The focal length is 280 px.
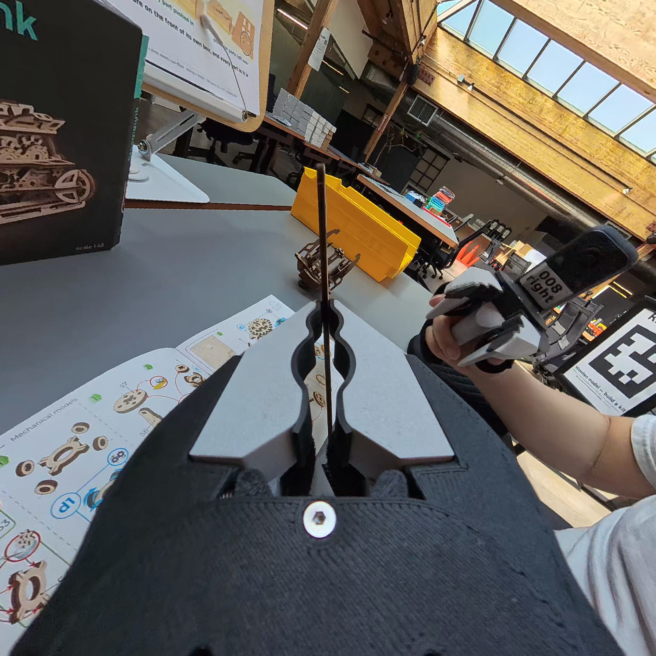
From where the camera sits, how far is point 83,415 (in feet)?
0.48

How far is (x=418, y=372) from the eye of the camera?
88mm

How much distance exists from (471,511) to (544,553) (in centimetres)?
1.2

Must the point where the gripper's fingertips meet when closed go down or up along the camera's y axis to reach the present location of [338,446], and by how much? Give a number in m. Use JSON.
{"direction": "down", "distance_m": 0.048}

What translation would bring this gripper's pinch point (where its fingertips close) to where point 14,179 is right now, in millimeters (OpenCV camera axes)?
(-195, -78, 18)

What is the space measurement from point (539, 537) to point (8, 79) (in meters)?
0.28

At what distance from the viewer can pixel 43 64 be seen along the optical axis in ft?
0.49

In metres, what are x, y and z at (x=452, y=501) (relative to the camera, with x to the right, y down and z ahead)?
(0.025, 0.035, 0.056)

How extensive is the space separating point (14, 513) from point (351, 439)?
15.3 centimetres

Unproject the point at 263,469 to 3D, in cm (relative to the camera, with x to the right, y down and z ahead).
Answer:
(-1.6, 3.4, 6.7)

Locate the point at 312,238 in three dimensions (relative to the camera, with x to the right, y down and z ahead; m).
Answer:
(-0.033, -0.193, 0.596)

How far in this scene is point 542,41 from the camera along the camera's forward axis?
4.54m

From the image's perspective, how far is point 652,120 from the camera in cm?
448.5

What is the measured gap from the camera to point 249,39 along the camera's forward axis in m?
0.36

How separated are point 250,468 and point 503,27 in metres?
7.69

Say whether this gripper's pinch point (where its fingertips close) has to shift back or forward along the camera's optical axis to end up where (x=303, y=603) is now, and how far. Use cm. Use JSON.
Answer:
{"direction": "back", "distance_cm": 11.2}

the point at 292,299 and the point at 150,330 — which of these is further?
the point at 292,299

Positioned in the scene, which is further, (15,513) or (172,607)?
(15,513)

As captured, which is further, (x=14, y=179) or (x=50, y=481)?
(x=14, y=179)

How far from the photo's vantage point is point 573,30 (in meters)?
2.87

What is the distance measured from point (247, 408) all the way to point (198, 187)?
1.732 ft

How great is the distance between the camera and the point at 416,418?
0.07m

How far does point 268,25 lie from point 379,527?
22.58 inches

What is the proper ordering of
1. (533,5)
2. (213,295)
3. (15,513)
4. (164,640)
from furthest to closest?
1. (533,5)
2. (213,295)
3. (15,513)
4. (164,640)

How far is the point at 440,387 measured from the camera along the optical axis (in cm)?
8.3

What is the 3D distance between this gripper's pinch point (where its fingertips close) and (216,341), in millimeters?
138

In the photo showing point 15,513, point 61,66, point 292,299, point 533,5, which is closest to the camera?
point 15,513
